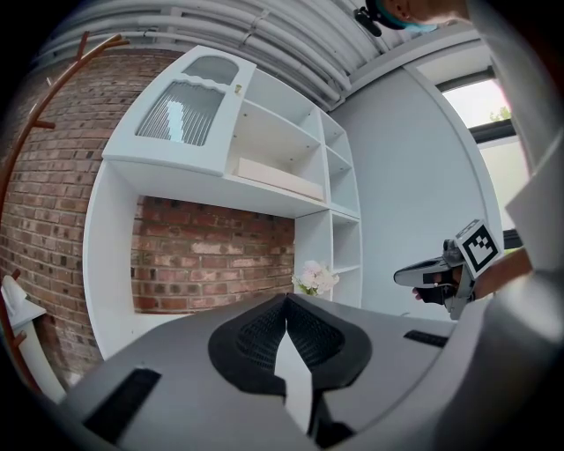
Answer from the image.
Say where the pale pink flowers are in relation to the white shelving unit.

The flowers are in front of the lower part of the white shelving unit.

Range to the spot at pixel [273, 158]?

around 67.4cm

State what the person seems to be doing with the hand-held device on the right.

holding up a gripper near a white cabinet

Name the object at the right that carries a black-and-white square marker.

a hand-held gripper

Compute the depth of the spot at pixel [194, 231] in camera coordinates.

around 49.1cm

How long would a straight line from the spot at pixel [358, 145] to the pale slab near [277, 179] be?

around 113.6cm

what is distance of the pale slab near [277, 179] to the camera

around 38.0cm

